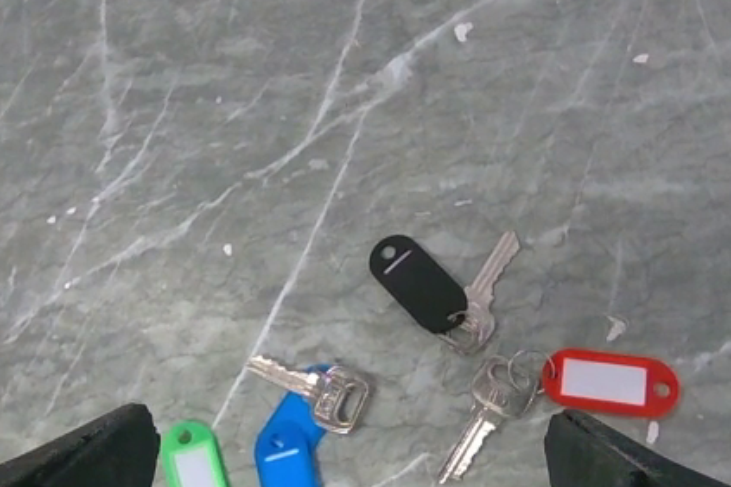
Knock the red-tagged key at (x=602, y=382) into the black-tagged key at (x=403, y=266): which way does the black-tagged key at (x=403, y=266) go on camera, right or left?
left
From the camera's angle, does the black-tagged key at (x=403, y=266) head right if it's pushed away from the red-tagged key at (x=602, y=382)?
no
